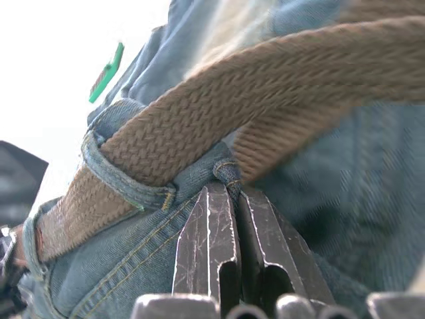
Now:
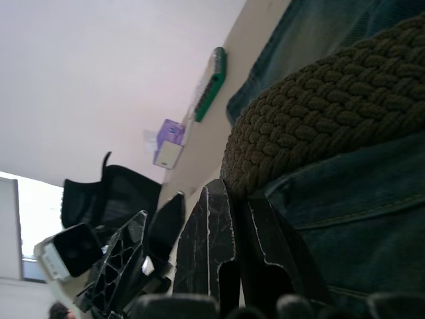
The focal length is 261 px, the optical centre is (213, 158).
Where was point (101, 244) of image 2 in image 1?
out of view
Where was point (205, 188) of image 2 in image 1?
on the gripper
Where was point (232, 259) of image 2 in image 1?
on the gripper
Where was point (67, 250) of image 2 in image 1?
out of view
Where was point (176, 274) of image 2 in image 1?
on the gripper
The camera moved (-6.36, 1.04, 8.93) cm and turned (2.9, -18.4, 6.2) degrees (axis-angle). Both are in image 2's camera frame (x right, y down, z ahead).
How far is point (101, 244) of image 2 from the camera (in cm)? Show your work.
Same point in image 1: out of view, so can't triangulate
Estimated depth ≈ 23.4 cm
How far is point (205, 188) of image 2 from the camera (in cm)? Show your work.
Same point in image 1: it moves with the camera, so can't triangulate
Estimated depth ≈ 8.1 cm
